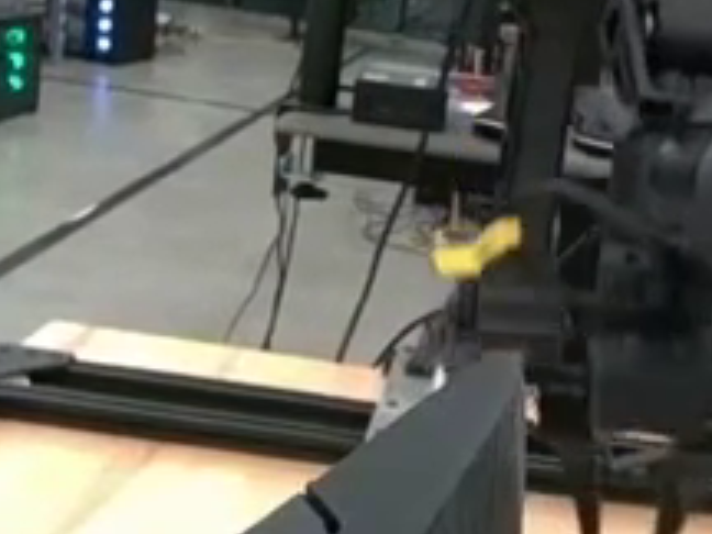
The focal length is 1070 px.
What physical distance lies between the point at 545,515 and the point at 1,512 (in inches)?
13.54

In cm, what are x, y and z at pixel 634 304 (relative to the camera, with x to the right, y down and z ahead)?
(11.8, 1.6, 44.0)

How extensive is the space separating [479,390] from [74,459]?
28.60 inches

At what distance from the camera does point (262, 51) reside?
20.177 feet

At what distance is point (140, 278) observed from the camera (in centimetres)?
345.6

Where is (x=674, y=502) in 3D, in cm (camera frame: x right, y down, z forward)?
(14.9, 11.1, 48.7)

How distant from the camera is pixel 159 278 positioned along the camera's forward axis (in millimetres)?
3474

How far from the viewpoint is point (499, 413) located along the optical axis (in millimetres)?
90

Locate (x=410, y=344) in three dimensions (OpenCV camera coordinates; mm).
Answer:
(52, 67, 958)

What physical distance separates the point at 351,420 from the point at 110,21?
5447 millimetres

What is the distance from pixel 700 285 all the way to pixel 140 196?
3.965m

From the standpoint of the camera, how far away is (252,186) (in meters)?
4.515

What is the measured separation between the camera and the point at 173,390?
86.3cm

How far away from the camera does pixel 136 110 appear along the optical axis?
5541mm

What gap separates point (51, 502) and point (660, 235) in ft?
1.520

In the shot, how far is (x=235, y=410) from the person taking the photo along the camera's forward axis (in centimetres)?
84.5

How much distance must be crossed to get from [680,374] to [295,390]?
479mm

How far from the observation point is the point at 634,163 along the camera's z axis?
0.443 m
